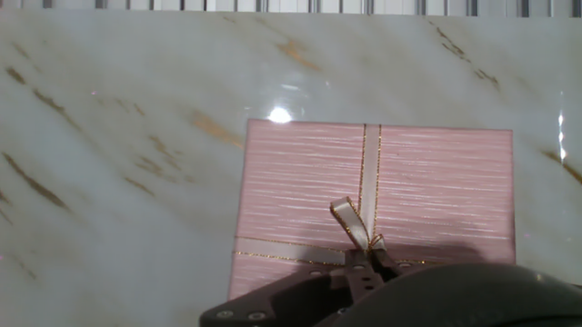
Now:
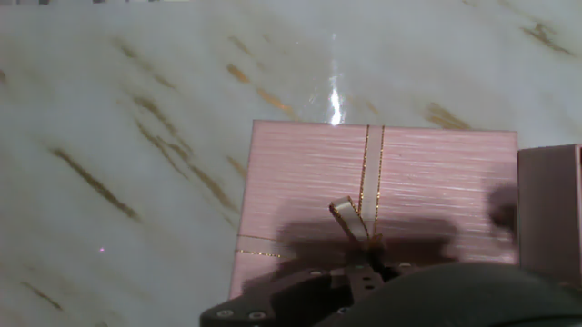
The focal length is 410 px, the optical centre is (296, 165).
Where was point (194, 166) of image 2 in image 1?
out of view
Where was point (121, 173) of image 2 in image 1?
out of view
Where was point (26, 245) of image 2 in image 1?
out of view
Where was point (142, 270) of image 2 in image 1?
out of view
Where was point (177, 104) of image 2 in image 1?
out of view
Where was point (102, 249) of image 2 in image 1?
out of view
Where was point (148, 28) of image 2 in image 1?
out of view
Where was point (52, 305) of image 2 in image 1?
out of view
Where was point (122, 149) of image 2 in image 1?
out of view
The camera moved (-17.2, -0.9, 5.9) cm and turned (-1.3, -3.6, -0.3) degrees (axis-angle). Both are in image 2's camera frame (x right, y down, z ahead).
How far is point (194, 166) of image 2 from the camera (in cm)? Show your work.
In image 1: out of view, so can't triangulate
Estimated depth: about 30.0 cm
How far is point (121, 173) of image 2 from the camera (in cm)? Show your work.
In image 1: out of view, so can't triangulate
Estimated depth: about 30.3 cm
